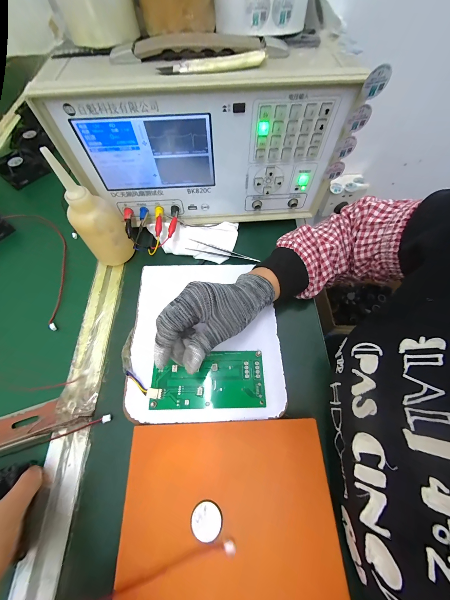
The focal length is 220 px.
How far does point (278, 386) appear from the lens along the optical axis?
27.0cm

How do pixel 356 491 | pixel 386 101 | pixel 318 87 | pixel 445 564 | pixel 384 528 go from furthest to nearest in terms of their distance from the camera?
pixel 386 101
pixel 318 87
pixel 356 491
pixel 384 528
pixel 445 564

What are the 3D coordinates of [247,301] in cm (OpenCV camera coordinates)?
(2.6, 0.2, 24.2)

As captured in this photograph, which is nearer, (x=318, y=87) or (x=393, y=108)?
(x=318, y=87)

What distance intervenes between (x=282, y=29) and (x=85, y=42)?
22.1cm

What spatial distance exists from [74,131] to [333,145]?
313 mm

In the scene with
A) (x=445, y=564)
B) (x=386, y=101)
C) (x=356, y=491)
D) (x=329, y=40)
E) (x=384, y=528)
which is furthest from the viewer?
(x=386, y=101)

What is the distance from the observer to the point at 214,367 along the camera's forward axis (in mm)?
266

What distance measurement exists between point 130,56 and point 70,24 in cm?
7.6

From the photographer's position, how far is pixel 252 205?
1.166 ft

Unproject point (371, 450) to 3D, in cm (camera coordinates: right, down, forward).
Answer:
(12.4, 12.7, 18.6)

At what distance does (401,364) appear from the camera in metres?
0.19

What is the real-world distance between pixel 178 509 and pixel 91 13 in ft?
1.68

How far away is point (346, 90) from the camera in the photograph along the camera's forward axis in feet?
0.73

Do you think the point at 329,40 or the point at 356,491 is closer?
the point at 356,491

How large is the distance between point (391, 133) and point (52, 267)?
30.62 inches

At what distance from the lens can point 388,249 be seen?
9.95 inches

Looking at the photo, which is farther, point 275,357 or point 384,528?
point 275,357

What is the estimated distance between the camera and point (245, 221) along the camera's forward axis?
1.237ft

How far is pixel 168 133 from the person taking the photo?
26.0 cm

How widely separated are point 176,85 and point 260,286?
223mm

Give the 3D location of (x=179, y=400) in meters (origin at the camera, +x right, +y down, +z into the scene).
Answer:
(-0.053, 0.117, 0.257)

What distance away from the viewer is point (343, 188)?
1.611 feet
